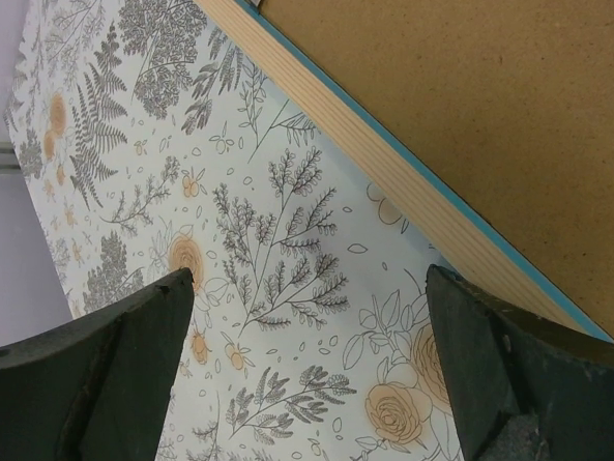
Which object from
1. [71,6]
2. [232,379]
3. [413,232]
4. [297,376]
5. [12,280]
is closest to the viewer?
[413,232]

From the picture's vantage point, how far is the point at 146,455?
4.29 inches

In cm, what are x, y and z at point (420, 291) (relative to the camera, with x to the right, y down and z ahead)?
(4.5, 2.4, 15.9)

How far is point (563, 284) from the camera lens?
11.7 cm

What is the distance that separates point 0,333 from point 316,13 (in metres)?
0.460

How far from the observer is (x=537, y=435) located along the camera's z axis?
7.6 centimetres

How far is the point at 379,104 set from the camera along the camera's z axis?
14.9 centimetres

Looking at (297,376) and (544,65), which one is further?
(297,376)

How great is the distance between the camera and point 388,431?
0.176 metres

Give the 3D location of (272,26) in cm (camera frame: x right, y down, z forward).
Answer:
(-1.5, -9.2, 18.1)

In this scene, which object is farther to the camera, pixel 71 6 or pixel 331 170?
pixel 71 6

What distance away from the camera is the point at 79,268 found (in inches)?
15.41

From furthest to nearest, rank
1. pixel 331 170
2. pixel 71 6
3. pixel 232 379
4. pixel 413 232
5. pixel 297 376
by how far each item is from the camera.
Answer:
pixel 71 6 → pixel 232 379 → pixel 297 376 → pixel 331 170 → pixel 413 232

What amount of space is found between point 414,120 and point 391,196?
28 millimetres

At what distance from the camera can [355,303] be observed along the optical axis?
0.592 feet

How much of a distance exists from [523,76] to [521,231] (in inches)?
1.82

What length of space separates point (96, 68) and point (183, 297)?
0.269 meters

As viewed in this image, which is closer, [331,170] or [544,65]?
[544,65]

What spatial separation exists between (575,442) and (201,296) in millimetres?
223

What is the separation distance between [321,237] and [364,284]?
0.030 metres

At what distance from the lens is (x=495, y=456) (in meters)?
0.095

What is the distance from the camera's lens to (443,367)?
131 millimetres

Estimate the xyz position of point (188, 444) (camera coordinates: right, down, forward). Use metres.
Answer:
(-0.084, 0.153, 0.290)
